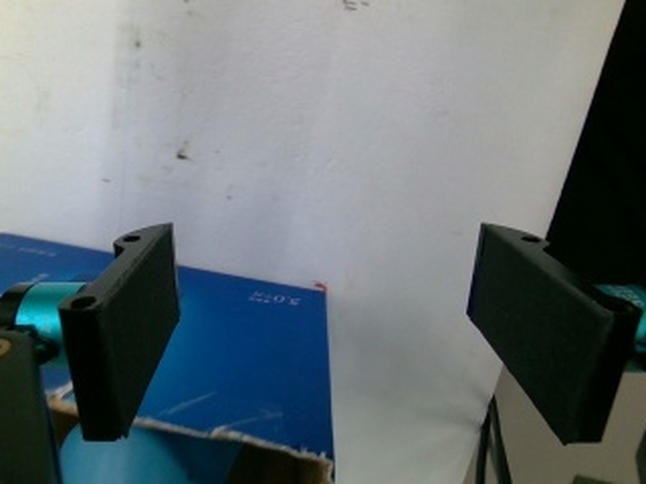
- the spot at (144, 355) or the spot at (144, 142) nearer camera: spot at (144, 355)
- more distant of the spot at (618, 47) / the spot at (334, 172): spot at (618, 47)
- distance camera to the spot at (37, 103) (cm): 28
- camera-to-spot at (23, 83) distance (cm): 28
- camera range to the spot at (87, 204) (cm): 30
